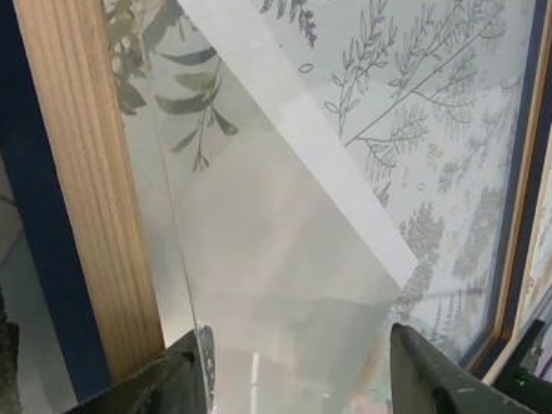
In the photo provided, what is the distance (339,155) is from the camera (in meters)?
0.207

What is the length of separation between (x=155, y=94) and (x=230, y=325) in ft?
0.251

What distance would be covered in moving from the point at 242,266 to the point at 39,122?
84 millimetres

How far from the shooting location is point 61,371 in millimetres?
134

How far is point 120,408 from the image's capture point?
90 millimetres

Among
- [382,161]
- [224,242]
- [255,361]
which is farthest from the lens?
[382,161]

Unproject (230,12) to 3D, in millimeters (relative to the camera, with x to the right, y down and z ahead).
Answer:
(-11, -48, 151)

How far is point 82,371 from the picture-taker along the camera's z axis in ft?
0.430

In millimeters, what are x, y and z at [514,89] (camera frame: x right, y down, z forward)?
(140, -68, 341)

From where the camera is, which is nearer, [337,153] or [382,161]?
[337,153]

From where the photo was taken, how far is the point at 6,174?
0.115m

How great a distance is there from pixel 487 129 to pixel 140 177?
237mm

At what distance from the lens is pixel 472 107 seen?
0.295 m

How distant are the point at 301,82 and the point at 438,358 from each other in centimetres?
9.8

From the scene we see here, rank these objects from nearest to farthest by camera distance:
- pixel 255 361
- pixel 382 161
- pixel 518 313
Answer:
pixel 255 361, pixel 382 161, pixel 518 313

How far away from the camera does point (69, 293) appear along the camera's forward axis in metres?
0.122

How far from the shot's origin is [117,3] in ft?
0.414

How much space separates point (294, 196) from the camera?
0.191 meters

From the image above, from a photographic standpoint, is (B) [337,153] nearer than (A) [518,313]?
Yes

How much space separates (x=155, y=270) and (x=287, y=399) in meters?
0.095

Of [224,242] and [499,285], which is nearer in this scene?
[224,242]

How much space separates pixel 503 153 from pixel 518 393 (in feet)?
0.888

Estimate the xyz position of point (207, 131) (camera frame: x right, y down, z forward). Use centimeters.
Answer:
(-1.8, -1.9, 15.4)
